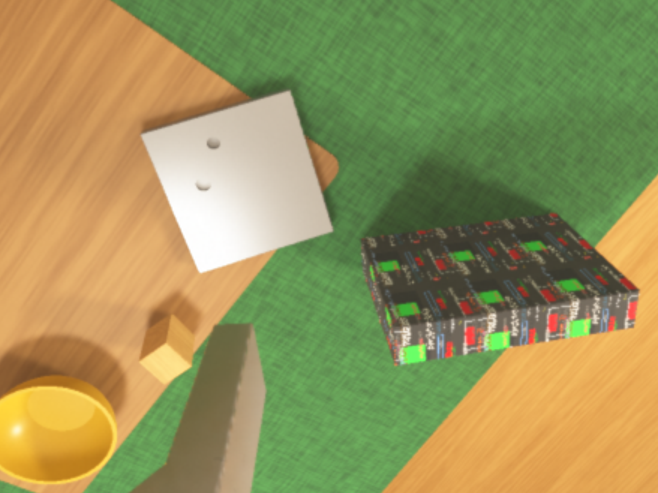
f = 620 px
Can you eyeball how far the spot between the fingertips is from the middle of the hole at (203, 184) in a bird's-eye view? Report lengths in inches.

~5 in.

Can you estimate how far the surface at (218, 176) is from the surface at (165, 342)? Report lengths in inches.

~5 in.

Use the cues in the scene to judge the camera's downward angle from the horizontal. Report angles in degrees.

~61 deg.

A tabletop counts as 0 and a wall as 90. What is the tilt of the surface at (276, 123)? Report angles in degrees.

~0 deg.

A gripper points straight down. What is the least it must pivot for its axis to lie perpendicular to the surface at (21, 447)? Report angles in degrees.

~59 deg.

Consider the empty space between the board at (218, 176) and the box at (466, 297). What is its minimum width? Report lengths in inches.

~1 in.

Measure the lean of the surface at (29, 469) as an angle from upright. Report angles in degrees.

~15 deg.

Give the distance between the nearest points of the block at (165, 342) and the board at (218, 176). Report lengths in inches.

~2 in.

